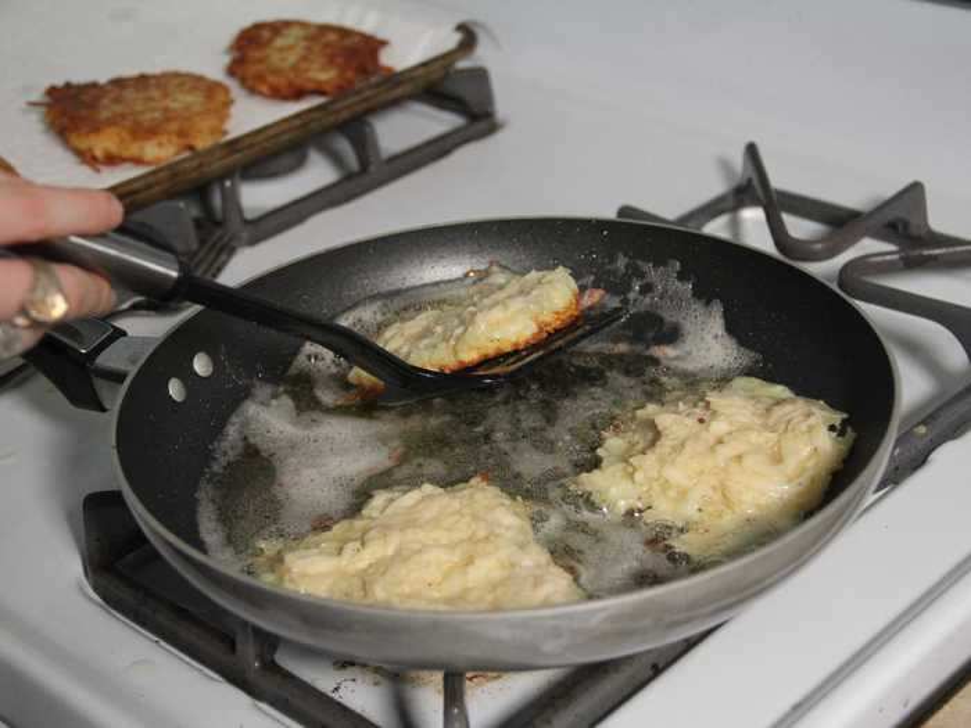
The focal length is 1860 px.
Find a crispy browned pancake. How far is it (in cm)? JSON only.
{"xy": [139, 117], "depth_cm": 102.4}
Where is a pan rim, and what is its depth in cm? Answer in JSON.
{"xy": [588, 603], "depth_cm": 58.2}
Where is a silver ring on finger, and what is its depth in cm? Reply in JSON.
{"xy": [42, 298], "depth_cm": 61.6}
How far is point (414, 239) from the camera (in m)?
0.861
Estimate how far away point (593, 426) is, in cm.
77.9
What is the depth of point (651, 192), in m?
1.006
